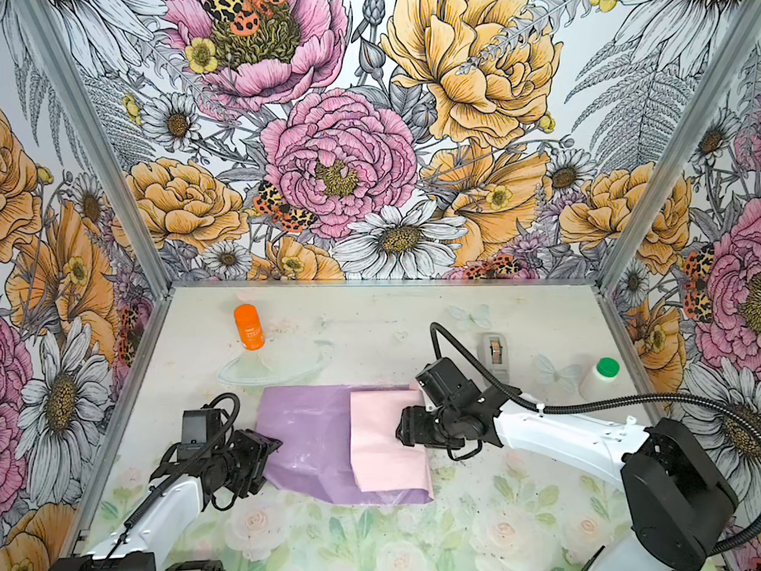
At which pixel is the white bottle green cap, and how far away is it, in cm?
(607, 368), 94.3 cm
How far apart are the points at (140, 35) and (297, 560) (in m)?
0.970
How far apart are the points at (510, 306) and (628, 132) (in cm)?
46.0
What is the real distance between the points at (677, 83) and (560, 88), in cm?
22.7
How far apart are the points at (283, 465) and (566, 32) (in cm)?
95.1
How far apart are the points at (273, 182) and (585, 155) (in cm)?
69.2
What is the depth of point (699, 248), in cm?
94.7
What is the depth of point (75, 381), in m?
0.913
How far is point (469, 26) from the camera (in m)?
0.836
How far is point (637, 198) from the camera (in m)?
1.100
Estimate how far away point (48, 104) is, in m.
0.845
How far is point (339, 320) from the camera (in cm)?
116.4
